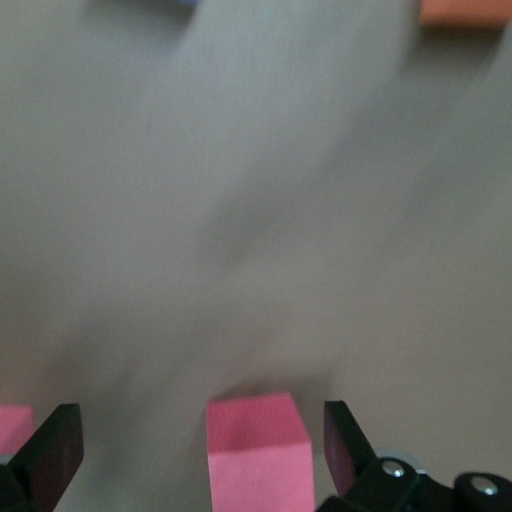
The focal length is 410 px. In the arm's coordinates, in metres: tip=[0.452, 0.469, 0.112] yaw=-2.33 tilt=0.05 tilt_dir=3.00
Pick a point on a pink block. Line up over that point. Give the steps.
Pink block: pixel (257, 437)
Going straight down, the gripper lands at: (207, 318)
Offset right in the picture: about 0.028 m
Offset up in the picture: about -0.057 m
Picture right, in the arm's axes = (cos(yaw), sin(yaw)) = (cos(-2.33), sin(-2.33)) = (-0.688, -0.725)
Picture up, in the arm's axes = (-sin(yaw), cos(yaw)) = (0.725, -0.688)
Move = offset right * picture right + offset up * picture up = 0.028 * (-0.688, -0.725) + (-0.057) * (0.725, -0.688) = (-0.061, 0.019) m
Target = tip + move = (0.452, 0.469) + (-0.061, 0.019) = (0.391, 0.488) m
Length of the move = sqrt((-0.061)^2 + 0.019^2) = 0.064 m
Lined up already (within 0.02 m)? 0.064 >= 0.02, so no
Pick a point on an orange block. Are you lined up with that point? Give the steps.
Orange block: pixel (492, 16)
Going straight down, the gripper lands at: (207, 318)
Offset right in the picture: about 0.178 m
Offset up in the picture: about 0.188 m
Picture right, in the arm's axes = (cos(yaw), sin(yaw)) = (cos(-2.33), sin(-2.33)) = (-0.688, -0.725)
Picture up, in the arm's axes = (-sin(yaw), cos(yaw)) = (0.725, -0.688)
Move = offset right * picture right + offset up * picture up = 0.178 * (-0.688, -0.725) + 0.188 * (0.725, -0.688) = (0.014, -0.258) m
Target = tip + move = (0.452, 0.469) + (0.014, -0.258) = (0.466, 0.211) m
Length of the move = sqrt(0.014^2 + (-0.258)^2) = 0.258 m
Lined up (within 0.02 m)? 0.258 >= 0.02, so no
